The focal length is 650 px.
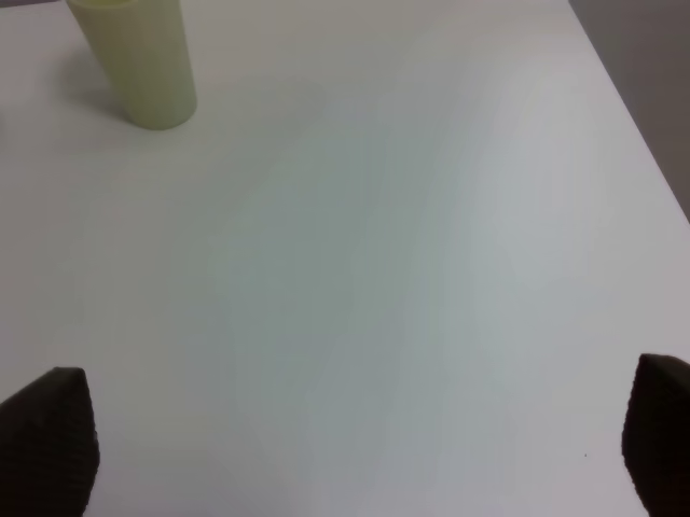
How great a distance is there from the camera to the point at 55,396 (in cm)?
10.3

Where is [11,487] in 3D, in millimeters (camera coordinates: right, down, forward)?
(-46, 31, 91)

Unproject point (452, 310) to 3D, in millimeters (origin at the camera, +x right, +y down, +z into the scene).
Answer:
(65, 32, 406)

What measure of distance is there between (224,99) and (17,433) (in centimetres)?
45.8

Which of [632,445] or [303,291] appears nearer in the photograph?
[632,445]

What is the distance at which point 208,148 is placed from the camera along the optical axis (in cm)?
48.8

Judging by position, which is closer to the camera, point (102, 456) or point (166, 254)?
point (102, 456)

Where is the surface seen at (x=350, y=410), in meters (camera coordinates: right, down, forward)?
(0.002, 0.084, 0.363)

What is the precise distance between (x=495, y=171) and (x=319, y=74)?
17.1 cm

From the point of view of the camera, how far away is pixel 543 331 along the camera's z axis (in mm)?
399

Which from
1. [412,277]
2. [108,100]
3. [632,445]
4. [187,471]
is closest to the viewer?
[632,445]

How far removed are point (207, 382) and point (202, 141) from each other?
0.660 feet

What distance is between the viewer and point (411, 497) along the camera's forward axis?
336mm

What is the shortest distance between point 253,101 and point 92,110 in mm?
123

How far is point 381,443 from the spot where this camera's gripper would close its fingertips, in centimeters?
24.3

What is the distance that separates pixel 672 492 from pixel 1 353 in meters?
0.368

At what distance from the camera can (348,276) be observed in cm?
42.0

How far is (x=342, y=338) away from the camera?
0.391 metres

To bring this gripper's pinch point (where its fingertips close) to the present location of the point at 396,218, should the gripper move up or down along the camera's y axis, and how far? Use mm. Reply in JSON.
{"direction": "up", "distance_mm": 58}

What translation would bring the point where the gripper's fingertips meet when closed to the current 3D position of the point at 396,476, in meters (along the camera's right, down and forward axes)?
(0.023, 0.083, 0.221)

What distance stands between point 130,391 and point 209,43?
12.92 inches

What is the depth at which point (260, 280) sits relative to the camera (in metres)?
0.415

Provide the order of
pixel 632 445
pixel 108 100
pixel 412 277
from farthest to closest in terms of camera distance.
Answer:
pixel 108 100 → pixel 412 277 → pixel 632 445

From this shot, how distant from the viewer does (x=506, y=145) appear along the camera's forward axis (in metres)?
0.500

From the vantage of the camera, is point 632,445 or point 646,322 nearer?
point 632,445

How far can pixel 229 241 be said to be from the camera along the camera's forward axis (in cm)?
43.4

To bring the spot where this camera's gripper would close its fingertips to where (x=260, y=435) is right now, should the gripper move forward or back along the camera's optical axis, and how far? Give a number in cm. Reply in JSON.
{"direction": "forward", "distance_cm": 23.3}
